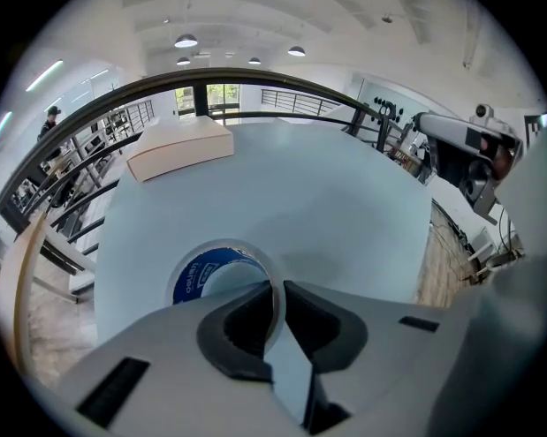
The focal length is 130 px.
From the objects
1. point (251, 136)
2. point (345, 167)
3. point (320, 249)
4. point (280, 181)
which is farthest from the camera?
point (251, 136)

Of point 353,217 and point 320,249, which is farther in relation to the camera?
point 353,217

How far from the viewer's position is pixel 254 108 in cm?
581.4

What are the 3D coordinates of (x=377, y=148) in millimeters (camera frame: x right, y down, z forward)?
(1022, -688, 1014)

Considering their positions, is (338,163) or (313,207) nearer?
(313,207)

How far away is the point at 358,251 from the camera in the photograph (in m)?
0.179

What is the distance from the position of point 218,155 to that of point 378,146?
146.0 centimetres

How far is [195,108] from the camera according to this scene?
0.445 m

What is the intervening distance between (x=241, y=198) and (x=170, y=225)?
11.9 cm

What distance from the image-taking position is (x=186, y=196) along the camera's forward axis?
20.7 cm

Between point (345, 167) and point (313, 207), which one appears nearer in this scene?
point (313, 207)

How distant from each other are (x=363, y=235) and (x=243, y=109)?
27.032ft

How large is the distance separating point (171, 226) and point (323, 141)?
598 mm

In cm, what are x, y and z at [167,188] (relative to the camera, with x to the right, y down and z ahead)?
(-20.4, -5.7, 21.4)

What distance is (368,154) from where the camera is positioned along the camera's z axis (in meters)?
0.535

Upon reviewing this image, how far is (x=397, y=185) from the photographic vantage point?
1.198 feet

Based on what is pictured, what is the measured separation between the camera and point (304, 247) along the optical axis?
0.174 metres

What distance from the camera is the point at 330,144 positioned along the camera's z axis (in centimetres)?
49.3

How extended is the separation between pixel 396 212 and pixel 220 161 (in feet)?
1.470

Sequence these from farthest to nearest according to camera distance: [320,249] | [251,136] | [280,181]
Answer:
[251,136] > [280,181] > [320,249]

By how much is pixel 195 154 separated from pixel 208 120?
203 millimetres

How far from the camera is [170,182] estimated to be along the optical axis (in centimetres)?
22.6

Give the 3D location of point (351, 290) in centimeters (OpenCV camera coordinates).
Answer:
(9.7, 9.1, 14.1)
